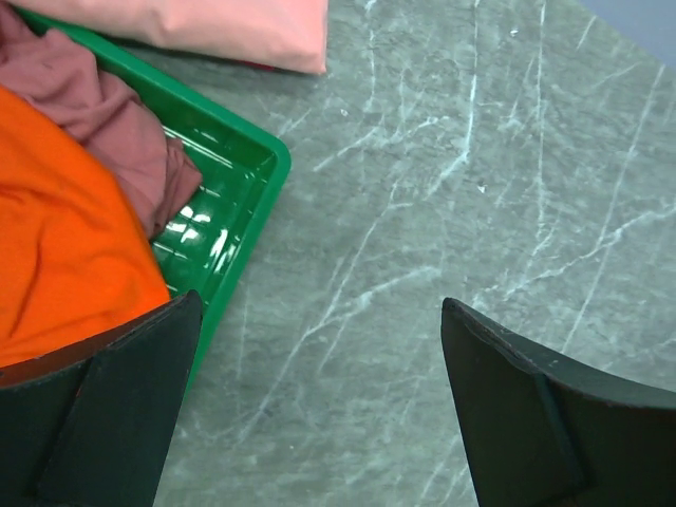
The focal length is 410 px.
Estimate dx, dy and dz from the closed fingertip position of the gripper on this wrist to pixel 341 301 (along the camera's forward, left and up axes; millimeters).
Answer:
(240, -11, -25)

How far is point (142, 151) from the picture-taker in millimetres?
282

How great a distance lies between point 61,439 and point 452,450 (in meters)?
0.431

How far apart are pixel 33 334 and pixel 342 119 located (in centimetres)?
29.9

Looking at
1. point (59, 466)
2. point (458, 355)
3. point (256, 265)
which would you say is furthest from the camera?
point (256, 265)

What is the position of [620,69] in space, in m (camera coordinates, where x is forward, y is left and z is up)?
(0.556, -0.386, 0.254)

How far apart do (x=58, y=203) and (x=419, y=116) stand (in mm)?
334

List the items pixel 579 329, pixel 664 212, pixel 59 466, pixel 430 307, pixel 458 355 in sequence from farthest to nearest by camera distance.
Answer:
pixel 664 212
pixel 579 329
pixel 430 307
pixel 458 355
pixel 59 466

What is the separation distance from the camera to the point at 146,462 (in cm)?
10.8

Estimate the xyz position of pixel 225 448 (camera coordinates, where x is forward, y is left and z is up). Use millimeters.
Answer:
(345, 93, -161)

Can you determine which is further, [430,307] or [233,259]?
[430,307]

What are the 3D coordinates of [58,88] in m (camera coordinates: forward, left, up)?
(0.250, 0.170, 0.103)

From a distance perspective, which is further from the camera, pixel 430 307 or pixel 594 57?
pixel 594 57

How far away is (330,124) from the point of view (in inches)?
15.37

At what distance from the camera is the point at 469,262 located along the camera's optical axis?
0.447 meters

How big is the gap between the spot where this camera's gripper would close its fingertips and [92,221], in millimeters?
175

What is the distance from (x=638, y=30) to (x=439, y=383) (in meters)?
0.541

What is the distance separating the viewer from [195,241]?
1.099 feet

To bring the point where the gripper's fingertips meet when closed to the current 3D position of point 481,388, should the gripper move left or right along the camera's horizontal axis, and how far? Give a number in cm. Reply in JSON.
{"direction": "right", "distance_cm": 4.4}

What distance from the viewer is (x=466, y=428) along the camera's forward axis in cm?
12.1

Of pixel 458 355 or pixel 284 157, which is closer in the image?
pixel 458 355

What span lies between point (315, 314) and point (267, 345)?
51mm

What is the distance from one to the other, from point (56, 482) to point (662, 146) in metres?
0.756

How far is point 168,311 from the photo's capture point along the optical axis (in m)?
0.124

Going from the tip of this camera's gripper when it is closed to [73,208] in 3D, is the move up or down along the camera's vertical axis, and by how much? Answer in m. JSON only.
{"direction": "up", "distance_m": 0.046}

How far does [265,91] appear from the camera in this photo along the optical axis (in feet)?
1.205

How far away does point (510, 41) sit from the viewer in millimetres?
481
